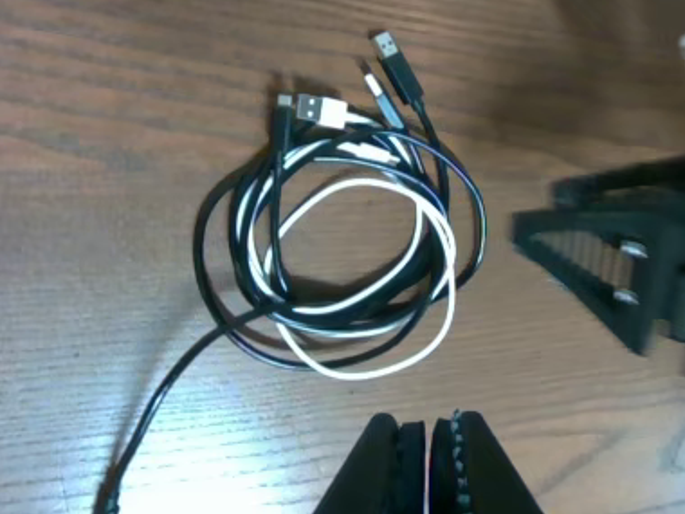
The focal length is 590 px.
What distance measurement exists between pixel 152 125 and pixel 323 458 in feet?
0.64

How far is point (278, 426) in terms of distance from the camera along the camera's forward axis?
1.047ft

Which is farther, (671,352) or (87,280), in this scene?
(671,352)

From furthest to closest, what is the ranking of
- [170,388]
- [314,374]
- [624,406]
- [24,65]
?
1. [624,406]
2. [314,374]
3. [170,388]
4. [24,65]

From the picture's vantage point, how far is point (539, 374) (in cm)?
36.7

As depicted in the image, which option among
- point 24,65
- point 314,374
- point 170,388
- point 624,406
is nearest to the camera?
point 24,65

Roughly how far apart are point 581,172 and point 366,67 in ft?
0.52

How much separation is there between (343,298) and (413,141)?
0.309 feet

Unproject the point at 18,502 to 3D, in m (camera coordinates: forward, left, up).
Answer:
(0.288, 0.143, -0.110)

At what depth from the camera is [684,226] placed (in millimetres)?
192

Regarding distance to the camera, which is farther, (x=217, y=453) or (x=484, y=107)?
(x=484, y=107)

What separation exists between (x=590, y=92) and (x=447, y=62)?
0.11m

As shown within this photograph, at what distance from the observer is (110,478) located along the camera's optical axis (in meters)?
0.30

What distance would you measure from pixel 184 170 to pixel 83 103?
5.1cm

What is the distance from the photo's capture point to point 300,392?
12.66 inches

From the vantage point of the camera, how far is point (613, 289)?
9.10 inches

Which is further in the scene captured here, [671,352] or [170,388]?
[671,352]

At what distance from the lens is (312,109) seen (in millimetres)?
299

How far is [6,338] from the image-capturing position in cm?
28.1

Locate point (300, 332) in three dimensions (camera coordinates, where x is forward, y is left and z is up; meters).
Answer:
(0.319, 0.021, -0.040)

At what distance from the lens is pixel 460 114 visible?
1.106 feet

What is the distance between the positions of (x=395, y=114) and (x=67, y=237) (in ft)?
0.56

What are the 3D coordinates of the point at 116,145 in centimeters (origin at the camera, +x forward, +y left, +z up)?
(28.7, 10.3, 5.2)
